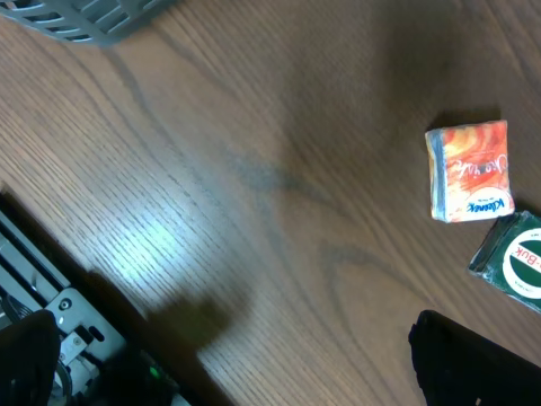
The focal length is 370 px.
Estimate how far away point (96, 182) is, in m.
0.32
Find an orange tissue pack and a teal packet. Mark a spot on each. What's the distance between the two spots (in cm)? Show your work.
Orange tissue pack: at (468, 148), depth ≈ 27.1 cm
Teal packet: at (530, 258), depth ≈ 28.2 cm
Difference across the image ≈ 10.1 cm
Depth difference = 28.2 − 27.1 = 1.1 cm
Distance = √(difference across the image² + depth difference²) = √(10.1² + 1.1²) = 10.2 cm
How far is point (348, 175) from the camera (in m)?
0.31
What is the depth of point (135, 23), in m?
0.29
